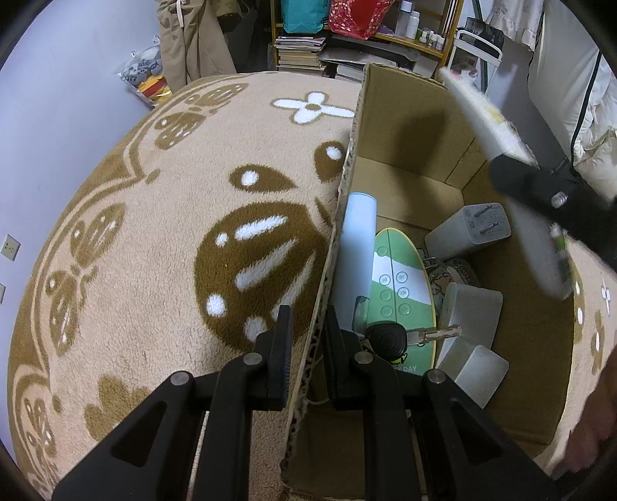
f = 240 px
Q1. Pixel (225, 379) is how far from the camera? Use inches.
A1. Roughly 2.5 in.

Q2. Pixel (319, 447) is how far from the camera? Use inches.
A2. Roughly 5.0 in.

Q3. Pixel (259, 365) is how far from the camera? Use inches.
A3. Roughly 2.9 in.

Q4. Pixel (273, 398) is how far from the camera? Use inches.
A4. Roughly 2.5 in.

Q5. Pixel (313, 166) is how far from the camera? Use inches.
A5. Roughly 8.6 in.

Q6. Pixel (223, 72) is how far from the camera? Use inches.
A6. Roughly 29.0 in.

